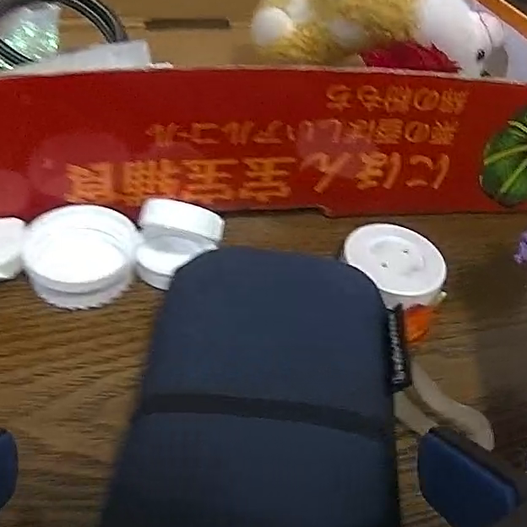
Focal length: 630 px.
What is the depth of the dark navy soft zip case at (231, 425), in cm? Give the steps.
Real size ≈ 6.8 cm
Edge pixels: (129, 425), (395, 427)
Size in the image = sqrt((395 - 129)^2 + (427 - 425)^2) = 266 px
Depth = focal length * real size / size in the image = 630 * 6.8 / 266 = 16.1 cm
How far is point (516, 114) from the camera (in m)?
0.23
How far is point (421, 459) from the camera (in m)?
0.14
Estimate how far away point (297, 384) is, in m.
0.16
